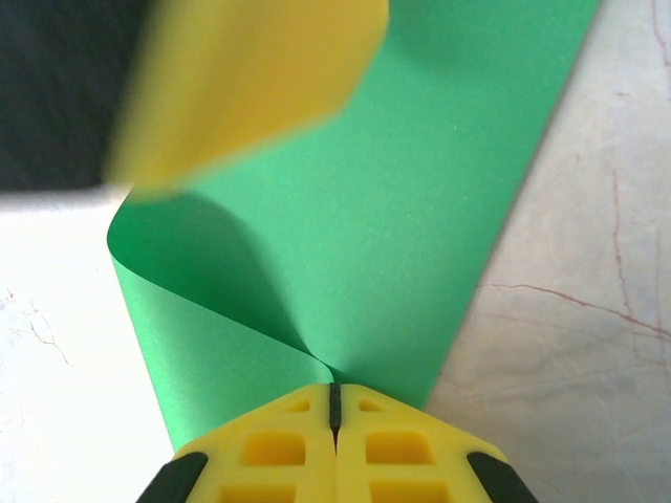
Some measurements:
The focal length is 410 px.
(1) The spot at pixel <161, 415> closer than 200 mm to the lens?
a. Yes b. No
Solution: a. Yes
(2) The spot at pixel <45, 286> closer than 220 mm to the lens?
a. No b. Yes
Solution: b. Yes
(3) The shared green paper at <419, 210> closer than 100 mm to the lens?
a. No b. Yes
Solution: b. Yes
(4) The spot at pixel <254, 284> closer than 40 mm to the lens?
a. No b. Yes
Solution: a. No
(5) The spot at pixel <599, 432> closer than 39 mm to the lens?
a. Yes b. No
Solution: b. No
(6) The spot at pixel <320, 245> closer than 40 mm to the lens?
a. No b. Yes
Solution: a. No
